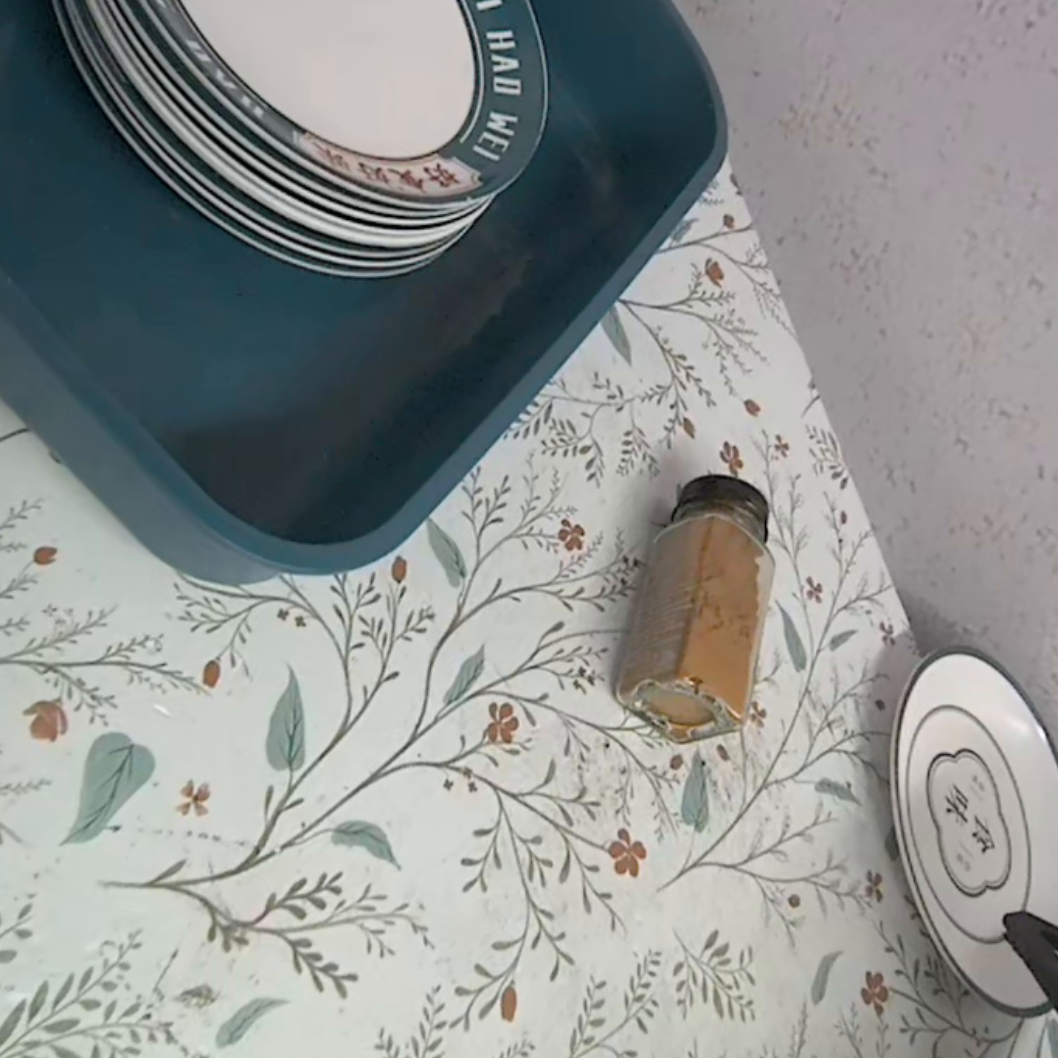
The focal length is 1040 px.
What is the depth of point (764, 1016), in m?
0.442
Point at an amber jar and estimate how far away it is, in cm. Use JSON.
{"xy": [701, 598], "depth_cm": 43.3}
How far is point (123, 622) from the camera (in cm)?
32.8
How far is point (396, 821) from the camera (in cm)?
36.5
